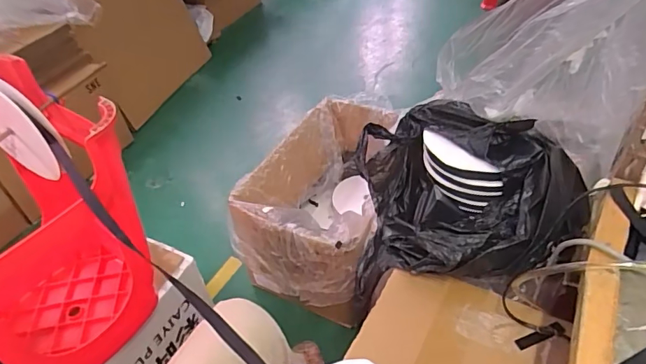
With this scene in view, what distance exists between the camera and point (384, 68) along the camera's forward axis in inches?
83.68

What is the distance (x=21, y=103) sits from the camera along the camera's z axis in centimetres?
69.5

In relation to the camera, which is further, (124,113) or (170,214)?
(124,113)

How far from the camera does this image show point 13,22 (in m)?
1.538

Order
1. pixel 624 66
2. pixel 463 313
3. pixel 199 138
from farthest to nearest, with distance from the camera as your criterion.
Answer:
1. pixel 199 138
2. pixel 463 313
3. pixel 624 66

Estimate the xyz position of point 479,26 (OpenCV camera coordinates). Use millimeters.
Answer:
(222, -220, 670)

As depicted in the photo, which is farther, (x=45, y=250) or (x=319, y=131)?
(x=319, y=131)

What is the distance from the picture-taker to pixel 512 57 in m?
0.599

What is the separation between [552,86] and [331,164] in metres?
0.760

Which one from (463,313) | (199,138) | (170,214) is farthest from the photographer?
(199,138)

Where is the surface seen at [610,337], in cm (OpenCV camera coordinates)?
(25.4, 13.7, 41.7)

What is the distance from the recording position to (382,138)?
93.6 cm

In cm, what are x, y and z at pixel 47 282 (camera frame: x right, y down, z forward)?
(-57.7, 21.1, 98.9)

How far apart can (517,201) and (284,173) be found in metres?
0.612

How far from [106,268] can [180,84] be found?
129.0 centimetres

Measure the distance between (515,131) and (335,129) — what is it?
68.6 centimetres

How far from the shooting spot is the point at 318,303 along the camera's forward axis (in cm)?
111.6

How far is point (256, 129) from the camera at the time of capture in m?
2.001

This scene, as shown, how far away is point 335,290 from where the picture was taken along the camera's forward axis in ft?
3.514

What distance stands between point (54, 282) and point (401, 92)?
1.486 metres

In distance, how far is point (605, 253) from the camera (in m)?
0.468

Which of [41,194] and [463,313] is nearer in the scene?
[463,313]

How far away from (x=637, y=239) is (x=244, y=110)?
69.53 inches
